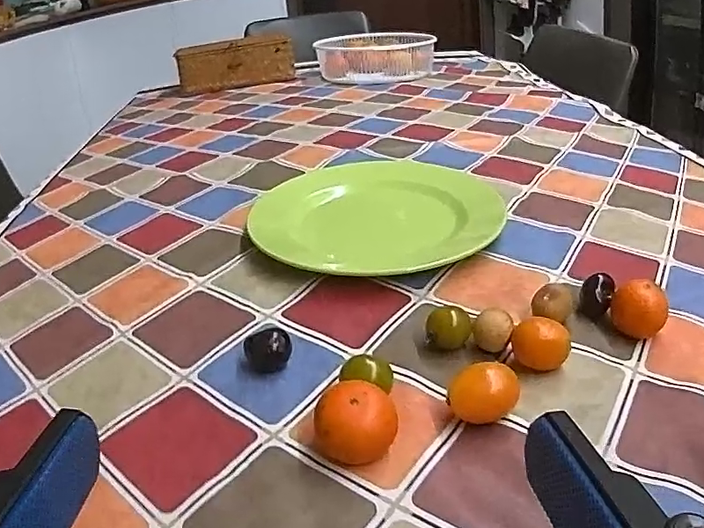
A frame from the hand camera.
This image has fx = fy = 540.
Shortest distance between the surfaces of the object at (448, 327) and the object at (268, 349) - 0.081 m
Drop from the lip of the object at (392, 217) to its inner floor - 0.015 m
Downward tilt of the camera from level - 30 degrees
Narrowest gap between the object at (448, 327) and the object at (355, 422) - 0.067 m
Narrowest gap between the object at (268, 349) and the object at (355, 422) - 0.060 m
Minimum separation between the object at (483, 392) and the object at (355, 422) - 0.031 m
